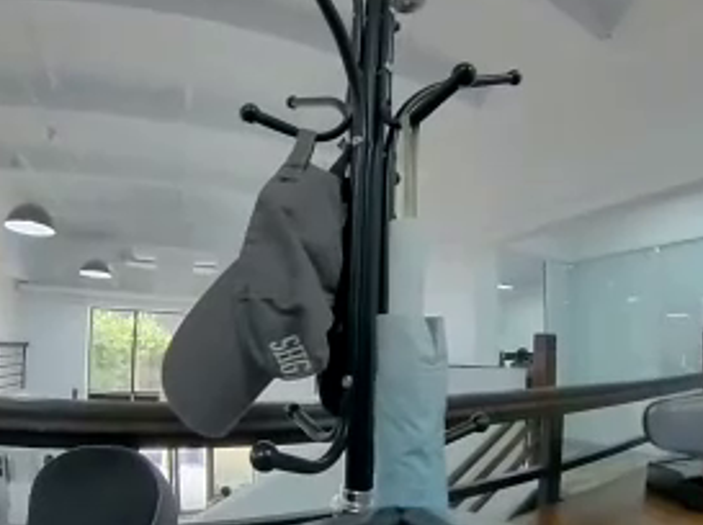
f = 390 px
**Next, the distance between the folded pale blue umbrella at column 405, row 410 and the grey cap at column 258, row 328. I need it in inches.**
5.2

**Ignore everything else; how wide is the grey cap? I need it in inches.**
4.0

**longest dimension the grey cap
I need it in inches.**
9.9

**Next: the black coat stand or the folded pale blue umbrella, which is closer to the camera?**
folded pale blue umbrella

